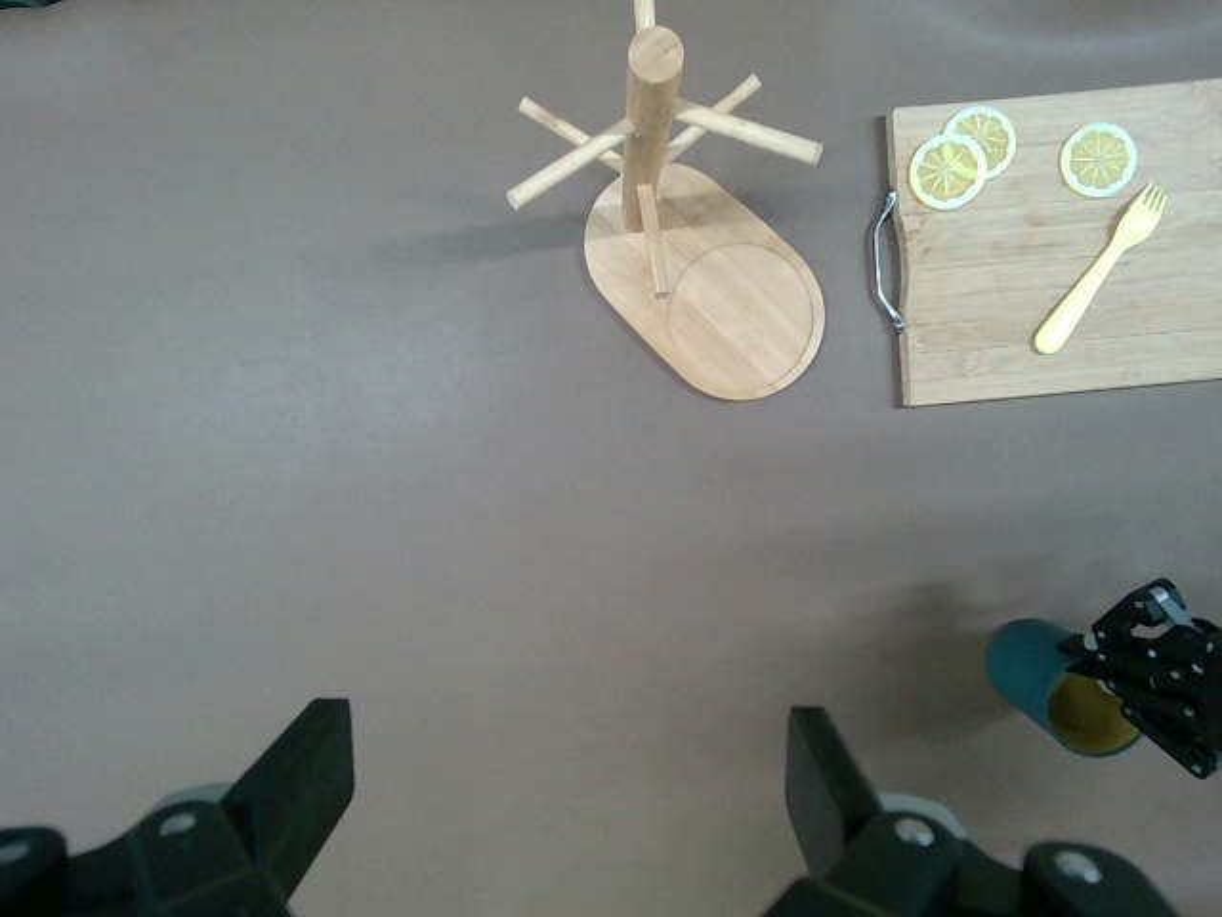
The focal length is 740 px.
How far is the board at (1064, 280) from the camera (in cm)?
59.1
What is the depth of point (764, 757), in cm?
64.6
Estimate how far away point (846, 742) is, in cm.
64.5
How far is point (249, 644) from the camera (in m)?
0.635
